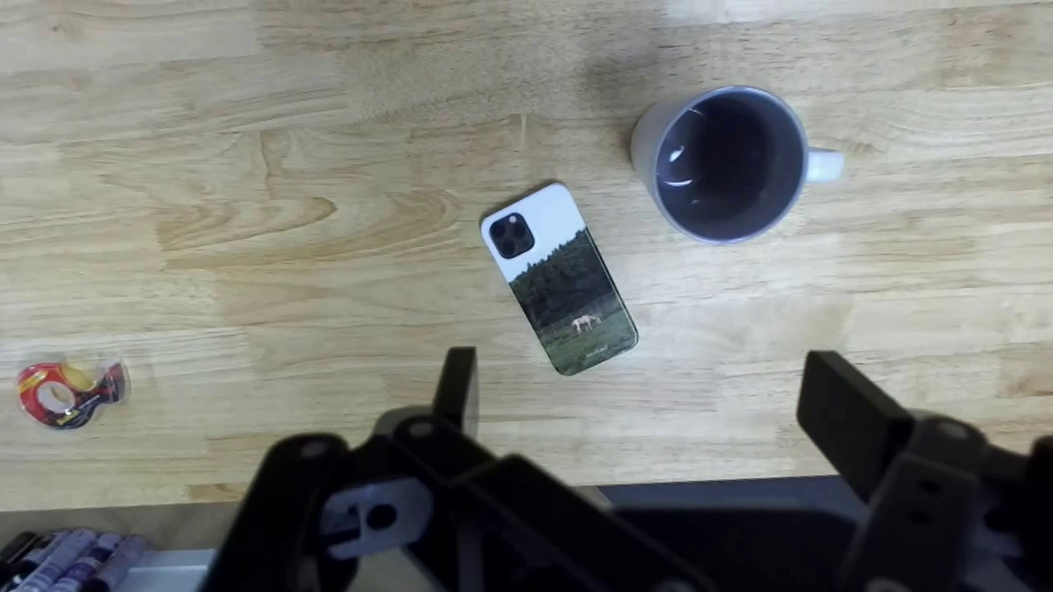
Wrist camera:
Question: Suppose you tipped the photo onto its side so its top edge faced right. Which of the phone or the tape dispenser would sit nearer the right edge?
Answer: the phone

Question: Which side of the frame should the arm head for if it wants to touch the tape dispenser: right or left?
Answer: left

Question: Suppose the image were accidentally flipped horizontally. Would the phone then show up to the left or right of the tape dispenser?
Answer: left

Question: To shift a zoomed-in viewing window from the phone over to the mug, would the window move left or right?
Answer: right

